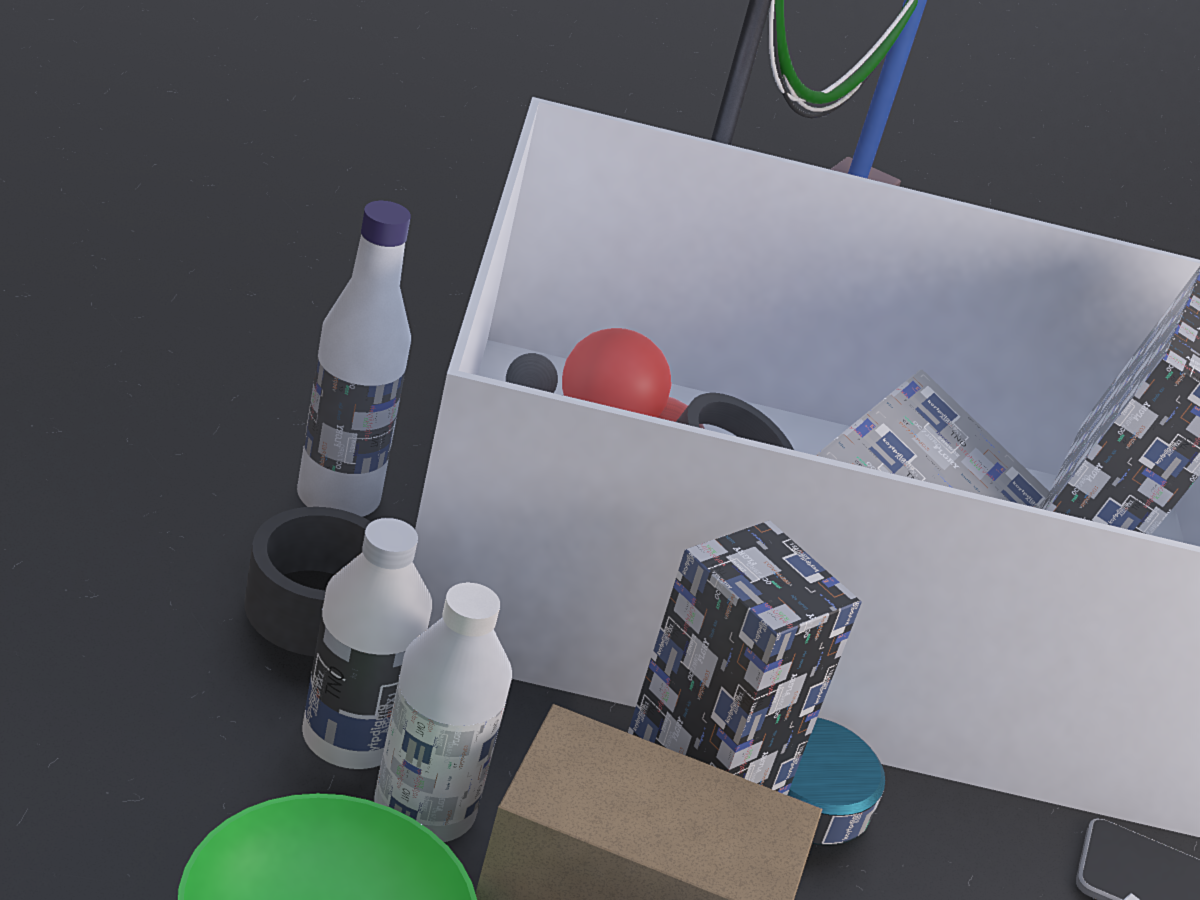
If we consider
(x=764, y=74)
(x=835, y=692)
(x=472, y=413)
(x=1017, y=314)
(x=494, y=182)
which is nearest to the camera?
(x=472, y=413)

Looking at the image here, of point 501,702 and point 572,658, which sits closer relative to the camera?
point 501,702

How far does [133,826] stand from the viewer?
1068 mm

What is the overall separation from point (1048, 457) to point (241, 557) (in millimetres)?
682

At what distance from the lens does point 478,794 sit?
1105 mm

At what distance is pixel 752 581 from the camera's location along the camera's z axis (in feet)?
3.46

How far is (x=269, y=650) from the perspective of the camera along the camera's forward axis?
1207mm

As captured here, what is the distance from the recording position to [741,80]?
147.8 centimetres

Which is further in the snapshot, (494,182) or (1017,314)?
(494,182)

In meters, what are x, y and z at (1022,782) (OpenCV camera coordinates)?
(0.278, 0.219, 1.243)

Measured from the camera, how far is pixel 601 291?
1.52 meters

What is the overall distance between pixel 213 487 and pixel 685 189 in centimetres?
42.8

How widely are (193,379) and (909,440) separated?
1.758ft

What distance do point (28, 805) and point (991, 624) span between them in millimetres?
582

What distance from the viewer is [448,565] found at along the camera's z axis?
118.7 centimetres

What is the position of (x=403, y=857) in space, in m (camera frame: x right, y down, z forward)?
(-0.110, 0.228, 1.059)

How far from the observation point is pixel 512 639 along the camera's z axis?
3.990 ft
